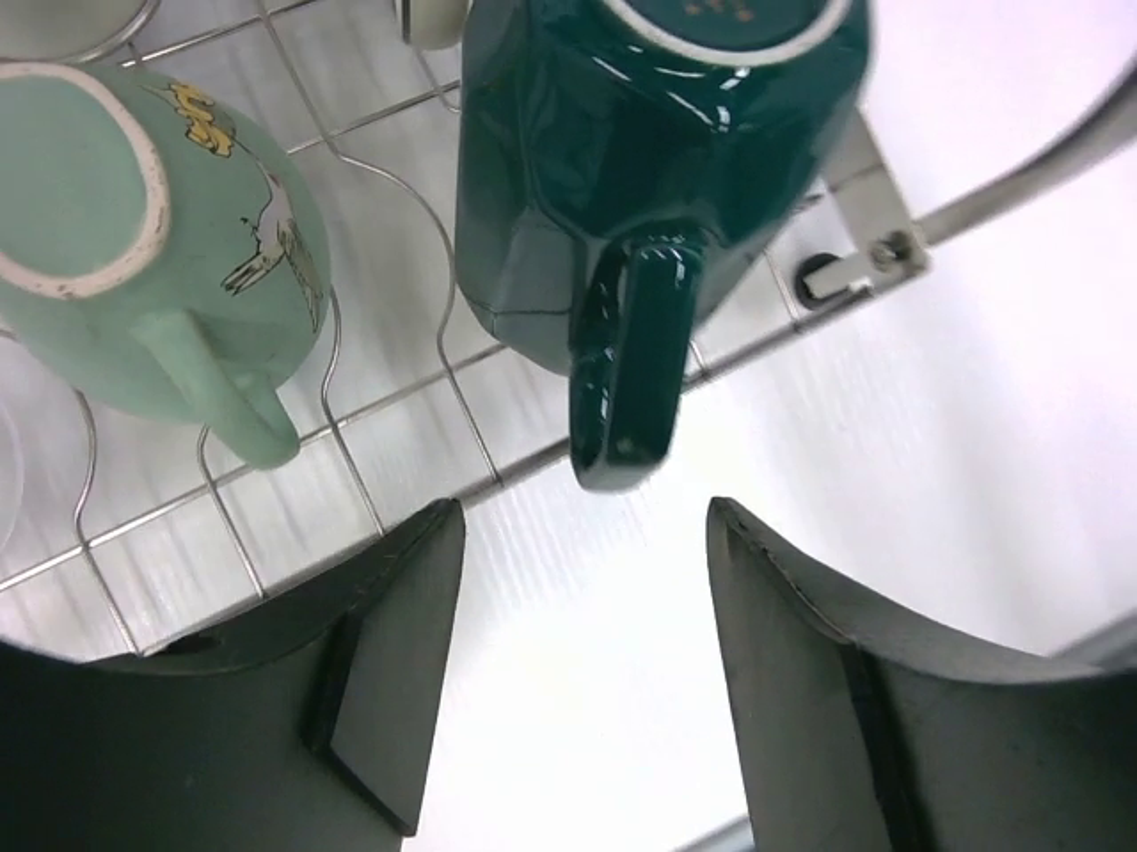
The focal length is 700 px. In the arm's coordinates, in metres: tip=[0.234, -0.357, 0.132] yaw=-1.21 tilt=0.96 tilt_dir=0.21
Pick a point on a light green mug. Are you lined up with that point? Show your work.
Light green mug: at (160, 231)
Spot straight below the gripper: (522, 500)
Offset right in the image: about -0.088 m
Offset up in the image: about 0.060 m
Image right, in the arm's axes = (cos(yaw), sin(yaw)) = (cos(-1.21), sin(-1.21)) = (0.353, -0.936)
Image up, in the arm's axes = (-sin(yaw), cos(yaw)) = (0.936, 0.353)
Move = offset right * image right + offset up * image up = -0.088 * (0.353, -0.936) + 0.060 * (0.936, 0.353) = (0.025, 0.104) m
New position = tip + move = (0.234, -0.357) + (0.025, 0.104) = (0.259, -0.253) m
Distance to move = sqrt(0.025^2 + 0.104^2) = 0.107 m
Lined up (within 0.02 m)? 0.107 >= 0.02, so no
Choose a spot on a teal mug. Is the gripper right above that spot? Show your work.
Teal mug: at (640, 160)
Spot straight below the gripper: (522, 500)
Offset right in the image: about 0.003 m
Offset up in the image: about 0.061 m
Image right, in the arm's axes = (cos(yaw), sin(yaw)) = (cos(-1.21), sin(-1.21)) = (0.353, -0.936)
Image up, in the arm's axes = (-sin(yaw), cos(yaw)) = (0.936, 0.353)
Move = offset right * image right + offset up * image up = 0.003 * (0.353, -0.936) + 0.061 * (0.936, 0.353) = (0.058, 0.019) m
New position = tip + move = (0.234, -0.357) + (0.058, 0.019) = (0.292, -0.338) m
Distance to move = sqrt(0.058^2 + 0.019^2) = 0.061 m
Lined up (within 0.02 m)? 0.061 >= 0.02, so no
